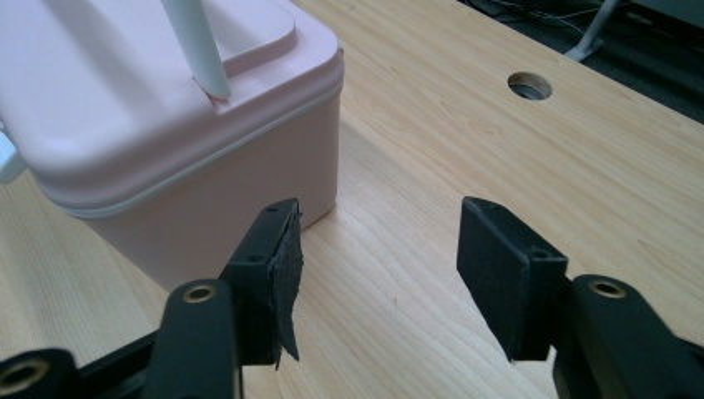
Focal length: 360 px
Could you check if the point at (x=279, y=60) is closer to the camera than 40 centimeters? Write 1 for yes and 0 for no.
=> 1
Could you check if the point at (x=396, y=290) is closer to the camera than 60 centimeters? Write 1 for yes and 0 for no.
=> 1
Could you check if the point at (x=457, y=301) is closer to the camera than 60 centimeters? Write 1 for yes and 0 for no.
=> 1
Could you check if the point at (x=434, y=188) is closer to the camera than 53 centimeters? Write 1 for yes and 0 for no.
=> 1
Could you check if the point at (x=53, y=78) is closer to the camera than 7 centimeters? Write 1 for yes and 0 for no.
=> 0
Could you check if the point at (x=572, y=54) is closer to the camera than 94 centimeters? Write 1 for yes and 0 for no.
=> 0
